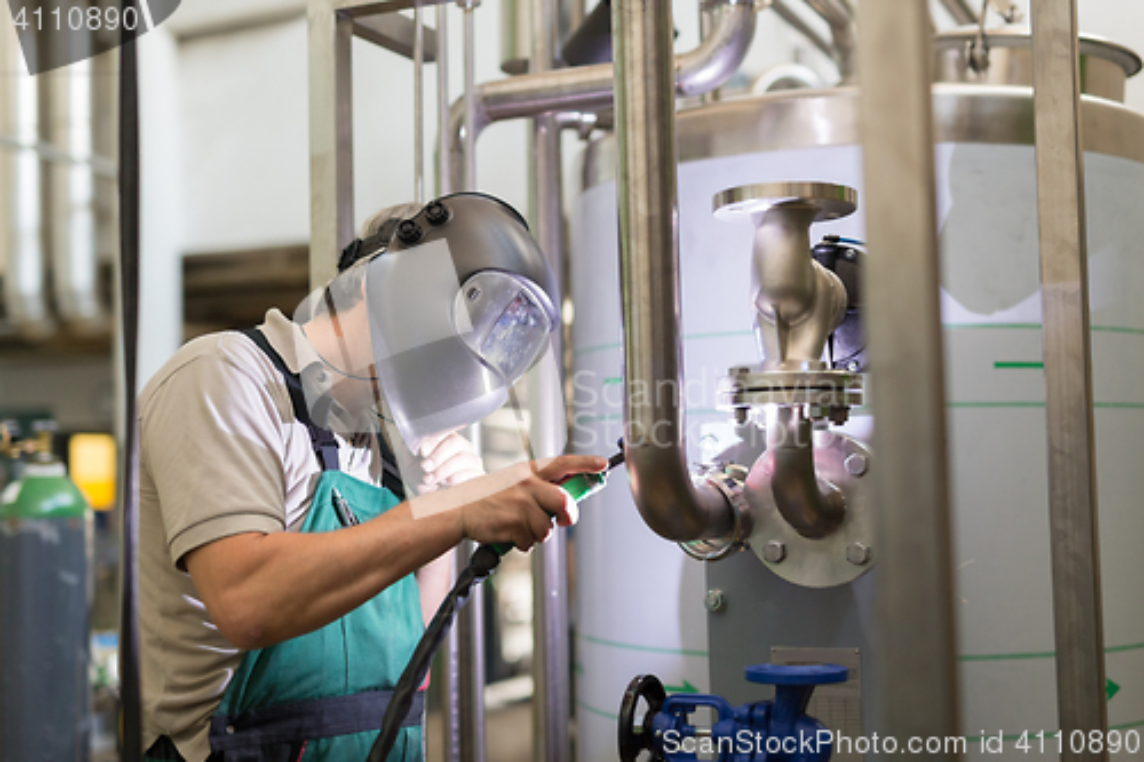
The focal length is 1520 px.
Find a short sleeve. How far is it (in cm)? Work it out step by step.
Location: (213, 454)
Endpoints: (209, 355), (218, 538)
Span in pixels = √((218 − 209)² + (538 − 355)²) = 183 px
Actual span ≈ 22.5 cm
Depth = focal length × actual span ÷ span in pixels = 1520 × 22.5 ÷ 183 = 186.9 cm
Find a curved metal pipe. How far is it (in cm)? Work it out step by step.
Location: (792, 291)
Endpoints: (783, 207), (799, 369)
Span in pixels = √((799 − 783)² + (369 − 207)²) = 163 px
Actual span ≈ 21.3 cm
Depth = focal length × actual span ÷ span in pixels = 1520 × 21.3 ÷ 163 = 198.6 cm
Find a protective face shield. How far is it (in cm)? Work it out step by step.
Location: (454, 312)
Endpoints: (415, 449), (481, 195)
Span in pixels = √((481 − 415)² + (449 − 195)²) = 262 px
Actual span ≈ 34.0 cm
Depth = focal length × actual span ÷ span in pixels = 1520 × 34.0 ÷ 262 = 197.3 cm
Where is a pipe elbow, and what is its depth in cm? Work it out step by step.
Location: (676, 497)
Endpoints: (628, 456), (724, 536)
Span in pixels = √((724 − 628)² + (536 − 456)²) = 125 px
Actual span ≈ 15.6 cm
Depth = focal length × actual span ÷ span in pixels = 1520 × 15.6 ÷ 125 = 189.7 cm
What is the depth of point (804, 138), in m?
2.281
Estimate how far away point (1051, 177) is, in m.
1.873
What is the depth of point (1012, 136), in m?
2.245
